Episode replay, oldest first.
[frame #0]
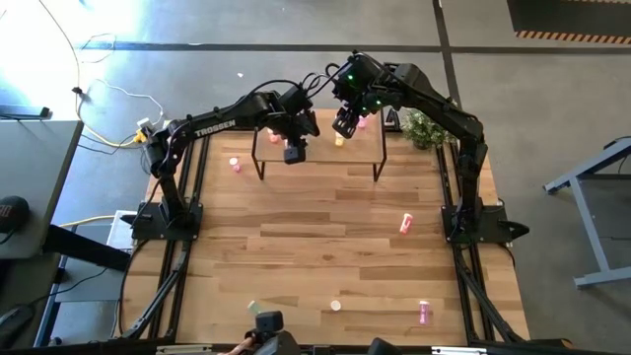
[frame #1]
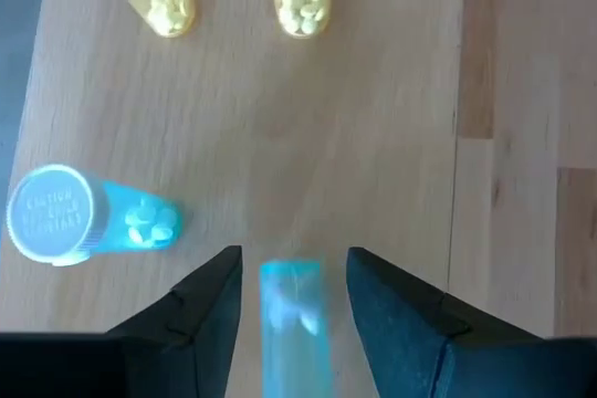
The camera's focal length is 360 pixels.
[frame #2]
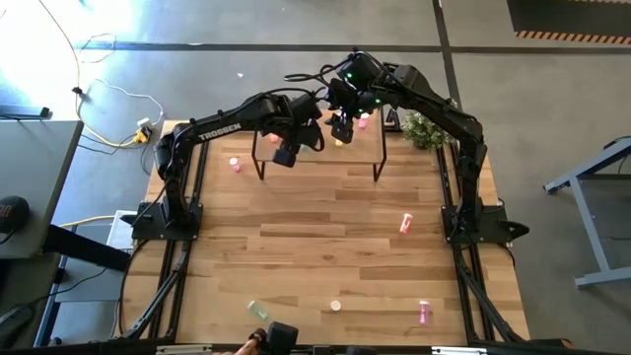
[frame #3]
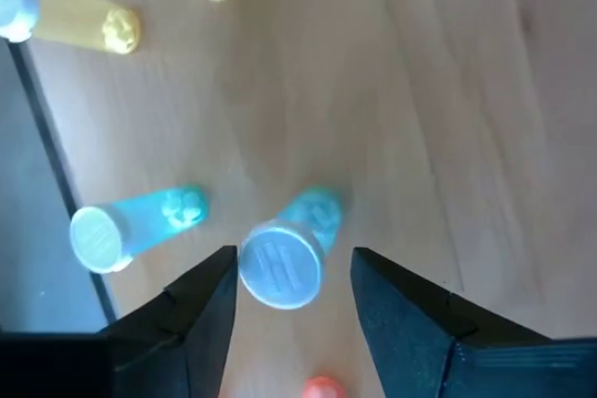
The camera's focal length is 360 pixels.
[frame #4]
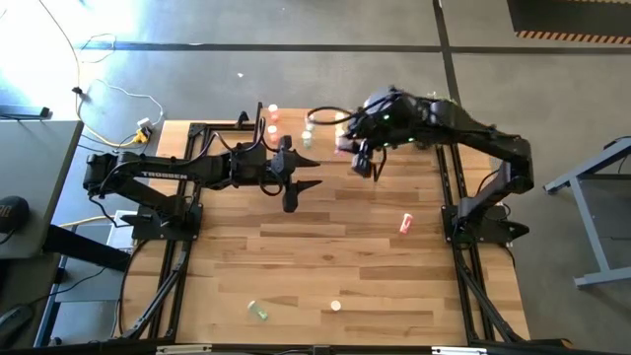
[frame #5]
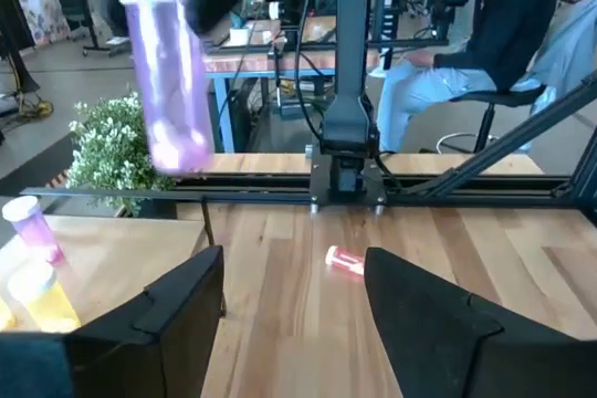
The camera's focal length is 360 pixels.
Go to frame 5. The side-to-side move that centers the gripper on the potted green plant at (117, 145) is 20.6 centimeters left.
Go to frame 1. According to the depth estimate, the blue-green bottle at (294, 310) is 13.5 centimeters from the camera.
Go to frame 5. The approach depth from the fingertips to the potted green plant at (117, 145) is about 36.1 centimeters.
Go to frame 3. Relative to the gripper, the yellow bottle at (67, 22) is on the left.
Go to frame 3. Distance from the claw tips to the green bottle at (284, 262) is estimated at 1.3 centimeters.
